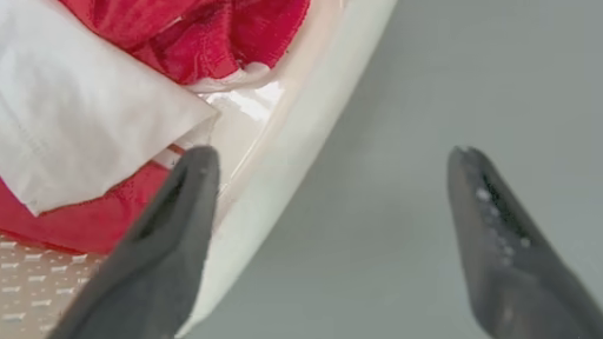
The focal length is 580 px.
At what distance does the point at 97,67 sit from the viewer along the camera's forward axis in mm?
263

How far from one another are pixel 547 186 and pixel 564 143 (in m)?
0.024

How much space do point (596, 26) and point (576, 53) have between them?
18 millimetres

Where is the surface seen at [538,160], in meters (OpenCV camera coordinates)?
(0.118, -0.005, 0.287)

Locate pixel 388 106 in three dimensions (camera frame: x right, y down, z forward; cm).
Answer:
(4.4, -3.2, 29.5)

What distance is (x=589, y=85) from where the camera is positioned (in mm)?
285

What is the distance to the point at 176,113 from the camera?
0.890 feet

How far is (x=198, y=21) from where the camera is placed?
0.277m

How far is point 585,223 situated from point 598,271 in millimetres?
24

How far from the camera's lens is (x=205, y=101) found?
28.0 cm

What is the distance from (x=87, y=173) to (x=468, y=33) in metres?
0.196

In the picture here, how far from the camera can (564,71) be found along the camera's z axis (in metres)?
0.287

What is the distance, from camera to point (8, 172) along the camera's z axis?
0.839 ft

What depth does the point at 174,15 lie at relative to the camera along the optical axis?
0.269 m

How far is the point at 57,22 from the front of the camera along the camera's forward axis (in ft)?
0.844

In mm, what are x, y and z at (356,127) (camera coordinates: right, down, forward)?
(28, -22, 295)
